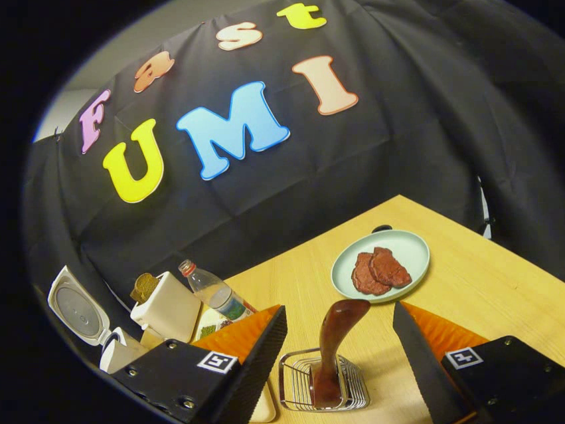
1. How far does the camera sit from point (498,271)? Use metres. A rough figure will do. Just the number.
0.18
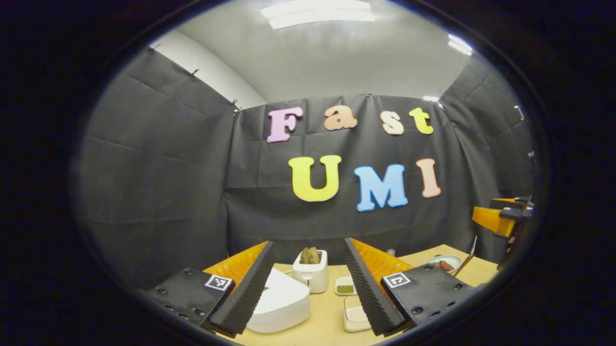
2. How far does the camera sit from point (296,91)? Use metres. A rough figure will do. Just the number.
2.36
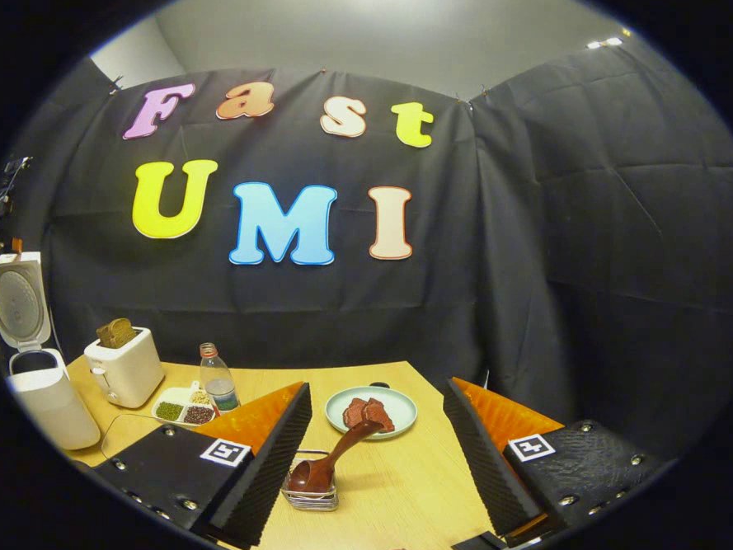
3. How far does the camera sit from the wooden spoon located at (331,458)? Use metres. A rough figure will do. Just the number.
0.25
